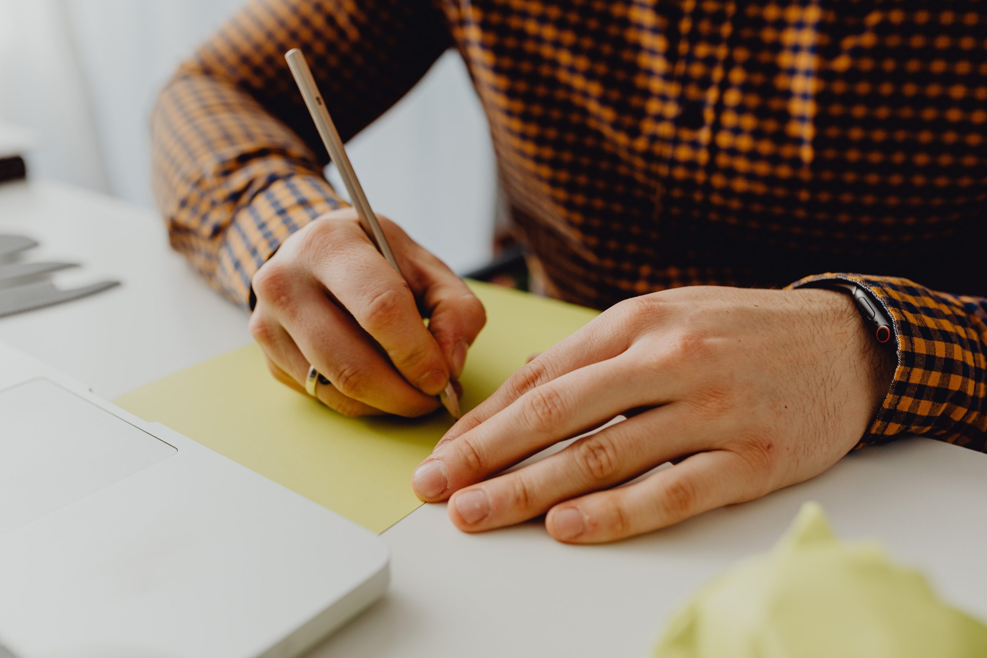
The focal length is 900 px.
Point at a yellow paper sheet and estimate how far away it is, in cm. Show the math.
Position in the image: (333, 437)
Edge pixels: (127, 409), (593, 315)
Apparent size = sqrt((593 - 127)^2 + (409 - 315)^2) = 475 px
Physical size ≈ 19.6 cm
Distance = focal length * physical size / apparent size = 900 * 19.6 / 475 = 37.1 cm
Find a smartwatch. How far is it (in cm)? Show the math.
Position in the image: (864, 308)
Edge pixels: (822, 281), (893, 343)
Apparent size = sqrt((893 - 822)^2 + (343 - 281)^2) = 94 px
Physical size ≈ 3.8 cm
Distance = focal length * physical size / apparent size = 900 * 3.8 / 94 = 36.4 cm
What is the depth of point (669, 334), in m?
0.339
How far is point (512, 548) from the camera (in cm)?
30.0
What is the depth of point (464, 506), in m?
0.308
